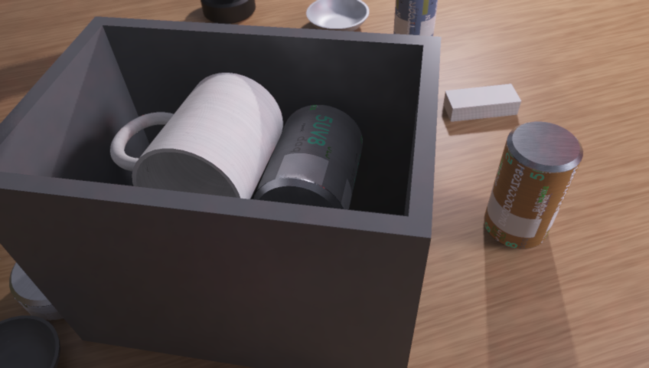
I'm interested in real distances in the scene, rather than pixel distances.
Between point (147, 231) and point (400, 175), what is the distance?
0.271m

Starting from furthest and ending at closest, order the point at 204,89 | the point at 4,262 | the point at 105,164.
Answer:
1. the point at 4,262
2. the point at 105,164
3. the point at 204,89

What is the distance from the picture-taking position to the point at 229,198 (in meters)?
0.309

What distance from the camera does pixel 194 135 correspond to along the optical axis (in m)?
0.355

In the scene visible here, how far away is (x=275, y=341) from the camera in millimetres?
417

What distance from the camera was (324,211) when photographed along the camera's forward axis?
0.300 m

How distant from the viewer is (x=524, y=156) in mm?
458

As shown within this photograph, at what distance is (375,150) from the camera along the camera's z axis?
0.502 meters

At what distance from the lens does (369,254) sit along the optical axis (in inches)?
12.05

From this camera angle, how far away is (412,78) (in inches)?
17.07

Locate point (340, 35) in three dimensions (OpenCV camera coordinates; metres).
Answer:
(0.013, -0.120, 0.423)

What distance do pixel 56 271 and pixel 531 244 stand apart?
435mm

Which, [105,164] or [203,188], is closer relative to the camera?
[203,188]

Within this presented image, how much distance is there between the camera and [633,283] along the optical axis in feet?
1.664

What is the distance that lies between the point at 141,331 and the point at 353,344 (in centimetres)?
18.7

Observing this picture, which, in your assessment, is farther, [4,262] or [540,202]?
[4,262]

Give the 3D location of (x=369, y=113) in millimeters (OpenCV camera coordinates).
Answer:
(40, -64, 469)

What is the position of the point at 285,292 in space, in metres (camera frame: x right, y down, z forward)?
(-0.026, 0.074, 0.356)

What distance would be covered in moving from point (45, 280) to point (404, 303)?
0.919ft

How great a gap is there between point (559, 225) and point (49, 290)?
0.496 m

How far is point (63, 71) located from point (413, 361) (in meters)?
0.378

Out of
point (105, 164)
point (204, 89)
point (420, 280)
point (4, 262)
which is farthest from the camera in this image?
point (4, 262)

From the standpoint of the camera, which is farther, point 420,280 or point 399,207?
point 399,207
